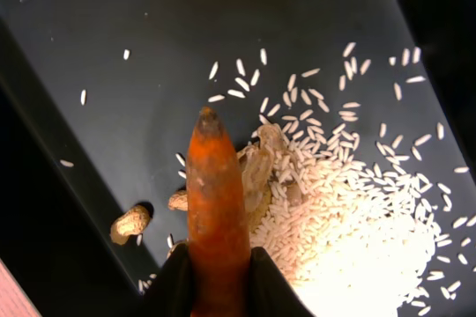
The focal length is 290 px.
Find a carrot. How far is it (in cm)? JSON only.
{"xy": [219, 238], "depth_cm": 7.6}
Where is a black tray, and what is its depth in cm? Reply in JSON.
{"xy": [53, 43], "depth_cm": 13.0}
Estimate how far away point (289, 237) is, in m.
0.127
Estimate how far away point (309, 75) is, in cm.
11.8
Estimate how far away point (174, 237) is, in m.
0.143
